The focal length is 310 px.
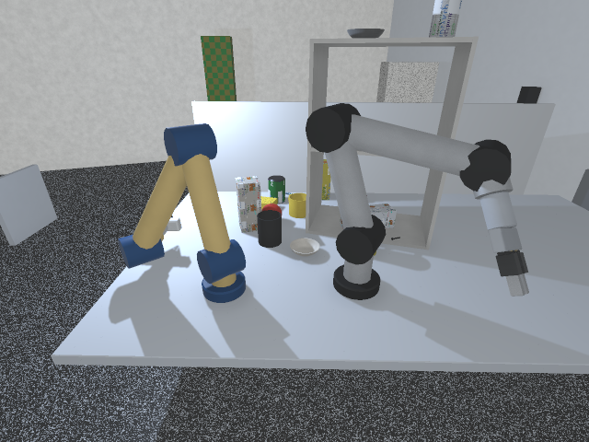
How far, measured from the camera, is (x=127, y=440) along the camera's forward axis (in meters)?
1.088

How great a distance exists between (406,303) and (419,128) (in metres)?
1.084

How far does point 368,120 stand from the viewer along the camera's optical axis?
0.702 meters

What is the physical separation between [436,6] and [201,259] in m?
0.897

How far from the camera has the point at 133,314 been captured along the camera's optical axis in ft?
2.547

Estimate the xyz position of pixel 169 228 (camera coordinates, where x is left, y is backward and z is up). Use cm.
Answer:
(39.5, -99.6, -2.5)

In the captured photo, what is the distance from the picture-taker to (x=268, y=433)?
3.648 ft

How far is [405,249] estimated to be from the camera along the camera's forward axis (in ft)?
3.457

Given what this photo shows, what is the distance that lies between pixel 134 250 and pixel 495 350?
2.957 ft

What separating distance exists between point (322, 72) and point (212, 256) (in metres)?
0.698

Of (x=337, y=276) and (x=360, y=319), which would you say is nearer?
(x=360, y=319)

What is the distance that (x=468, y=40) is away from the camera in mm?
778

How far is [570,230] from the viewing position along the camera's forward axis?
1175 millimetres

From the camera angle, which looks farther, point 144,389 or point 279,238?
point 144,389

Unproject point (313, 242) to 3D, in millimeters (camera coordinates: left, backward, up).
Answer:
(-63, -1049, -72)

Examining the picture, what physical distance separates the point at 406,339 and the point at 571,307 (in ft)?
1.549

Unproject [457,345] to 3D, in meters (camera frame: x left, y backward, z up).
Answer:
(-0.362, -0.695, -0.276)

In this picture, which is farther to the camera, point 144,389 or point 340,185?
point 144,389

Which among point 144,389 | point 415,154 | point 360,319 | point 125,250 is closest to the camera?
point 415,154

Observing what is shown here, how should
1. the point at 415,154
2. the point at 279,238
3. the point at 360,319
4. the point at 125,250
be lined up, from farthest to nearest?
the point at 279,238, the point at 125,250, the point at 360,319, the point at 415,154

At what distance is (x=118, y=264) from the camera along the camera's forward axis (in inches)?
79.73

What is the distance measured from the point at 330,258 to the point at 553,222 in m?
0.939

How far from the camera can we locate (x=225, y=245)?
0.788 m
